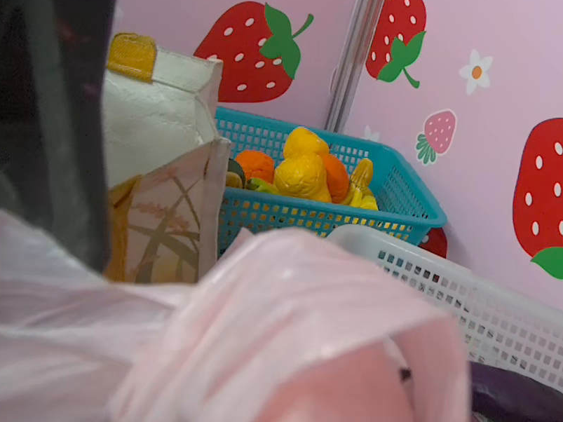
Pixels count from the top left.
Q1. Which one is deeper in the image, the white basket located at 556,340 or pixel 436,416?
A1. The white basket located at 556,340.

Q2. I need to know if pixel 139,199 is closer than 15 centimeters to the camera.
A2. No.

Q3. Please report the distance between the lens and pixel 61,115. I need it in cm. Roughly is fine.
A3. 11 centimeters.

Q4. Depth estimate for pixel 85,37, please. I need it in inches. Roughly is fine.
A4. 5 inches.

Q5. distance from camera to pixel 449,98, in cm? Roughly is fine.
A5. 68 centimeters.

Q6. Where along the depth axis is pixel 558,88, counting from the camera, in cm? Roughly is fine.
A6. 52 centimeters.

